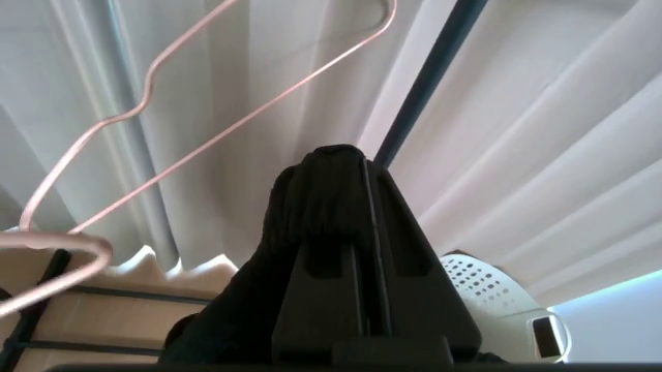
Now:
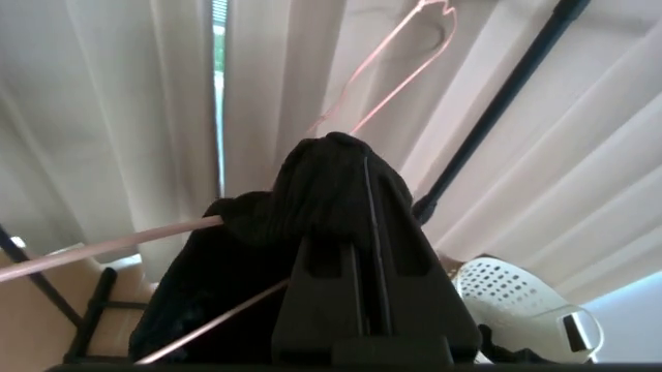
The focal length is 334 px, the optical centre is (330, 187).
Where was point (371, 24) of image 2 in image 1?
out of view
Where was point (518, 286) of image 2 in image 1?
[491, 285]
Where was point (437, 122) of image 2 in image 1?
[387, 111]
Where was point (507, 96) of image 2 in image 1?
[429, 90]
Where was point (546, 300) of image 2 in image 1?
[518, 301]
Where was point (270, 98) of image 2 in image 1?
[195, 77]
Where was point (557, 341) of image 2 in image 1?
[524, 345]
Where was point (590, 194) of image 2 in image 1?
[565, 197]
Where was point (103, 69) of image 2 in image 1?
out of view
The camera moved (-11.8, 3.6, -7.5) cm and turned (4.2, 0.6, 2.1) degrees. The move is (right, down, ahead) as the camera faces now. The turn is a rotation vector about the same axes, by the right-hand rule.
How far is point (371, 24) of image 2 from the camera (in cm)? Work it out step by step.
In image 1: out of view, so can't triangulate
Estimated depth ≈ 49.8 cm
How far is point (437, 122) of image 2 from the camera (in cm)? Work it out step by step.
In image 1: (387, 111)
Lens distortion: small
Corrected for the turn = (387, 111) rotated by (-4.2, -0.6, -2.1) degrees = (380, 135)
Shift in x = 380 - 437 = -57 px
Pixels from centre = 380 - 330 = 50 px
Depth = (focal length × move right - pixels from centre × move ahead) / shift = (334 × (-11.8) - 50 × (-7.5)) / (-57) = (-3941.2 - (-375)) / (-57) = -3566.2 / (-57) = 62.6 cm
